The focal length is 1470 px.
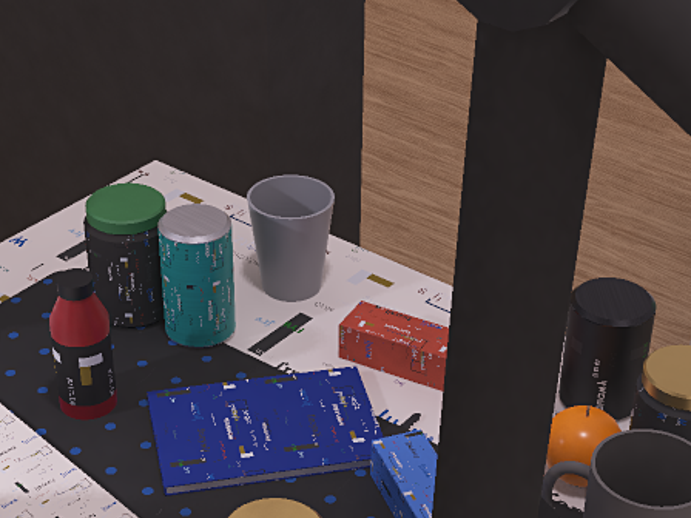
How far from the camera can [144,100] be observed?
96.13 inches

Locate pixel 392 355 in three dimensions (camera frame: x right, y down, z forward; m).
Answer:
(0.043, 0.087, 1.328)

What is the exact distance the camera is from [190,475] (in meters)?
1.206

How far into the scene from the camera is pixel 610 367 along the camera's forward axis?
4.098ft

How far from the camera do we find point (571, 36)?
2.284 feet

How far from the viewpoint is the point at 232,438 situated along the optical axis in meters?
1.246

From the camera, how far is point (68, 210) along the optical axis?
5.179 feet

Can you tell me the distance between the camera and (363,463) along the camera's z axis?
4.032 ft

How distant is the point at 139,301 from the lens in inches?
54.17

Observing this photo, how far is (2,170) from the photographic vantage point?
109.78 inches

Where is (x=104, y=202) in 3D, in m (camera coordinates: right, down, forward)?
(-0.221, -0.051, 1.360)
